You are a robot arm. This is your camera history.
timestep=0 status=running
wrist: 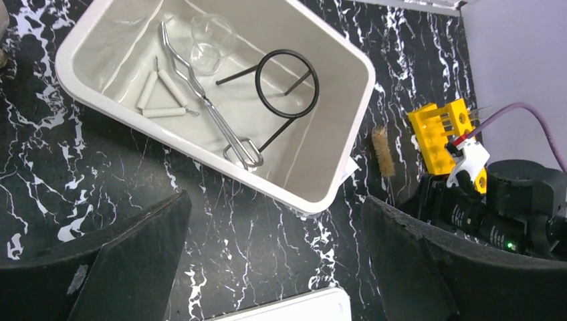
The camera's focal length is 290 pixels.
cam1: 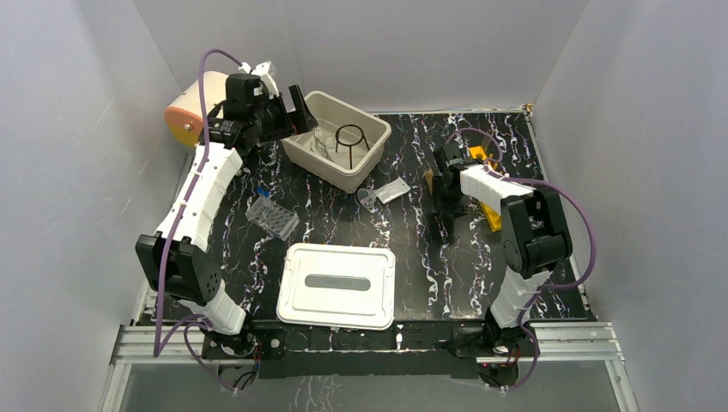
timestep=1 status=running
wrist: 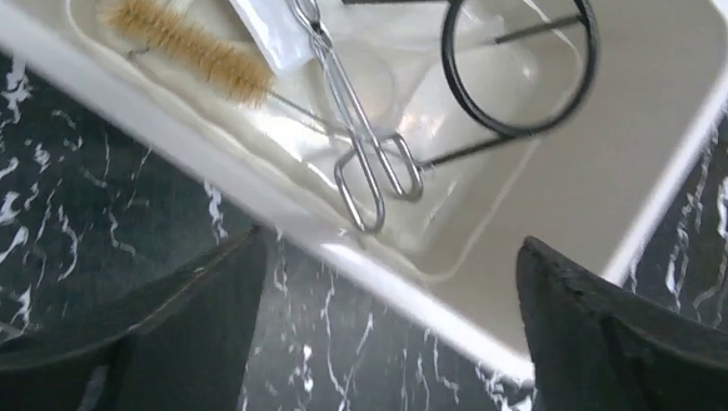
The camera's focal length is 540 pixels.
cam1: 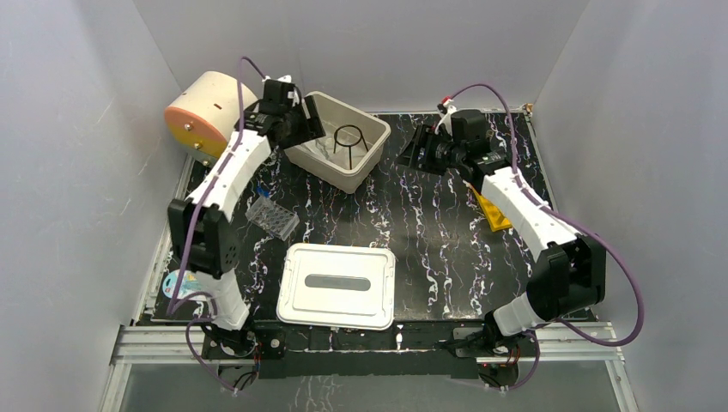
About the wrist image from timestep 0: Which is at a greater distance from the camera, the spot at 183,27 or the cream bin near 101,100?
My answer is the spot at 183,27.

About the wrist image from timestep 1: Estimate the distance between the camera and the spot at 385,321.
Estimated at 37.5 cm.

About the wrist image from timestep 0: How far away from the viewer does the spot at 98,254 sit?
Its depth is about 7.5 cm.

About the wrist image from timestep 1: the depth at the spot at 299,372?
About 36.1 cm.

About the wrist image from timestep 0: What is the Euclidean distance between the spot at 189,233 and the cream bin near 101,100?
Roughly 21.7 cm in a straight line.

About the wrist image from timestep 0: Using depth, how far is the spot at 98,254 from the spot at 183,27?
Estimated: 40.9 cm.

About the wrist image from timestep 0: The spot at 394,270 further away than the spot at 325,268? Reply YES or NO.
NO.

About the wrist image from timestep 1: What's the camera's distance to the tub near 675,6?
The depth is 25.8 cm.

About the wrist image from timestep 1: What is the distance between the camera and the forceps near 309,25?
I'd estimate 31.4 cm.

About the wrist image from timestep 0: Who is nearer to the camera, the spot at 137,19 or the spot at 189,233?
That's the spot at 137,19.

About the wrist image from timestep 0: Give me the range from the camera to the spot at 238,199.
Roughly 42.8 cm.

